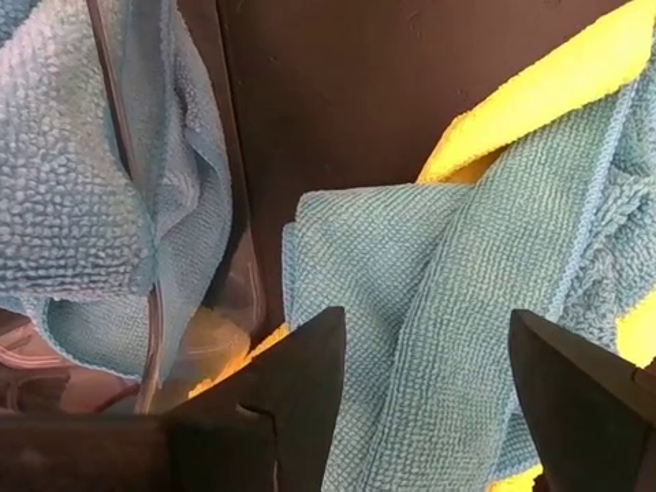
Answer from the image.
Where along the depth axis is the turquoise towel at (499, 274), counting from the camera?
Its depth is about 5.1 inches.
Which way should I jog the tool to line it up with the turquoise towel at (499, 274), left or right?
Right!
